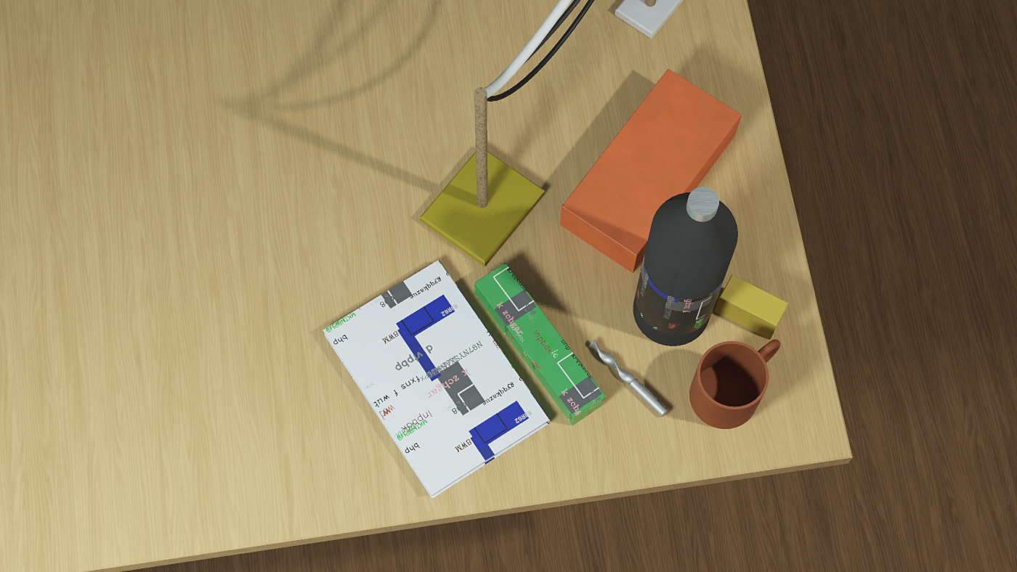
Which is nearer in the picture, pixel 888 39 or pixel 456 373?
pixel 456 373

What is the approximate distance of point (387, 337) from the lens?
187.0 cm

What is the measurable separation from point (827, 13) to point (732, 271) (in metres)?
1.127

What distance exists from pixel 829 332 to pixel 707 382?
0.884m

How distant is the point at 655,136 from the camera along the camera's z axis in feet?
6.286

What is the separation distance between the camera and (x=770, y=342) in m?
1.820

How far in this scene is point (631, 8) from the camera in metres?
2.021

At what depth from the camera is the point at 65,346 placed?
74.06 inches

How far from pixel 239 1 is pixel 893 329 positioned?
123.3 centimetres

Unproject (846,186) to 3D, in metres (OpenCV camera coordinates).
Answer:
(0.564, -0.167, 2.791)

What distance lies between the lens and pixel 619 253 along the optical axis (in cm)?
189.3

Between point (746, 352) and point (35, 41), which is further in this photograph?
point (35, 41)

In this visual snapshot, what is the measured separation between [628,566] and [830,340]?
0.496 m

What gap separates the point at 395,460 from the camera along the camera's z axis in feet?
6.030

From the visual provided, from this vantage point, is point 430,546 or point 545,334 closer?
point 545,334

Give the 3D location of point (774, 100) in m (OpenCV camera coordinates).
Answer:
(0.452, -0.316, 2.846)

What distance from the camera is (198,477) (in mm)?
1830
